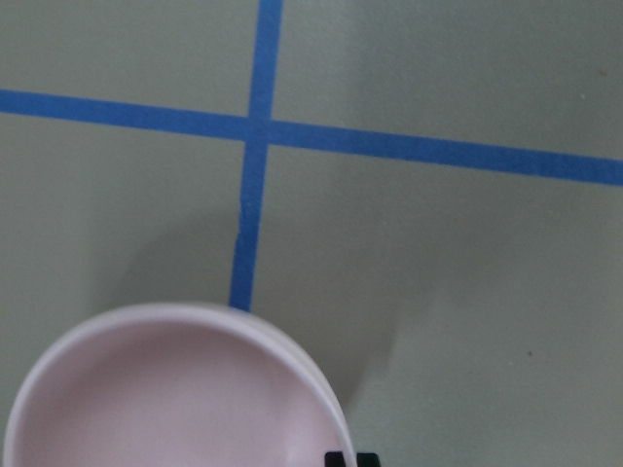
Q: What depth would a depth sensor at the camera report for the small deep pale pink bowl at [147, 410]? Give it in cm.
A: 18.8 centimetres
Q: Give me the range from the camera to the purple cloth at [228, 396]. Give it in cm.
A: can't see any purple cloth
